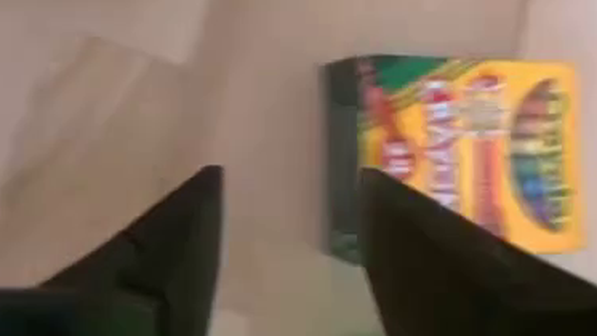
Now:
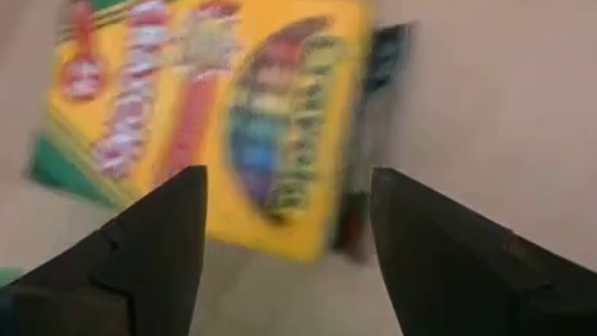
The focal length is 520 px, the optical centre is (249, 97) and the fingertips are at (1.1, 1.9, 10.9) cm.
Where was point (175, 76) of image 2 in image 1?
[468, 141]
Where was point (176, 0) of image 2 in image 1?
[455, 78]
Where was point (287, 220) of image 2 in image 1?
[560, 226]
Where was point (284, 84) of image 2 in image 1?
[536, 131]
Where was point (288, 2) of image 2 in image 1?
[528, 70]
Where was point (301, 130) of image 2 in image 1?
[549, 161]
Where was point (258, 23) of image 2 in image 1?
[514, 89]
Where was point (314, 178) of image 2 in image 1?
[566, 193]
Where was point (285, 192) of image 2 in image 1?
[554, 207]
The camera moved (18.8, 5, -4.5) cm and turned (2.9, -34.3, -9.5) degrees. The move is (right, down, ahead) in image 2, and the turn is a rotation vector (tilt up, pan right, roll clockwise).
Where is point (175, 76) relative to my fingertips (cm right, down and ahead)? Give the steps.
Match in image 1: (468, 141)
Lens distortion: small
Without the rotation = (468, 141) rotated by (-2.9, 34.3, 9.5) degrees = (1032, 308)
Shift in x = 1032 - 175 = 857 px
Pixels from centre = 1032 - 249 = 783 px
Depth = (focal length * move right - pixels from centre * move ahead) / shift = (520 * 18.8 - 783 * (-4.5)) / 857 = (9776 - (-3523.5)) / 857 = 13299.5 / 857 = 15.5 cm
Right of the camera = (x - centre x) * depth / focal length = (175 - 249) * 15.5 / 520 = -2.2 cm
Down from the camera = (y - centre y) * depth / focal length = (76 - 97) * 15.5 / 520 = -0.6 cm
Offset = (right, down, depth) - fingertips = (-2.2, -0.6, 15.5) - (1.1, 1.9, 10.9) = (-3.3, -2.5, 4.6) cm
Between the fingers? no
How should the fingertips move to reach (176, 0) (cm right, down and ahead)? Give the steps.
Match in image 1: (455, 78)
Lens distortion: small
Without the rotation = (455, 78) rotated by (-2.9, 34.3, 9.5) degrees = (1014, 197)
Shift in x = 1014 - 176 = 838 px
Pixels from centre = 1014 - 249 = 765 px
Depth = (focal length * move right - pixels from centre * move ahead) / shift = (520 * 18.8 - 765 * (-4.5)) / 838 = (9776 - (-3442.5)) / 838 = 13218.5 / 838 = 15.8 cm
Right of the camera = (x - centre x) * depth / focal length = (176 - 249) * 15.8 / 520 = -2.2 cm
Down from the camera = (y - centre y) * depth / focal length = (0 - 97) * 15.8 / 520 = -2.9 cm
Offset = (right, down, depth) - fingertips = (-2.2, -2.9, 15.8) - (1.1, 1.9, 10.9) = (-3.3, -4.8, 4.9) cm
Between the fingers? no
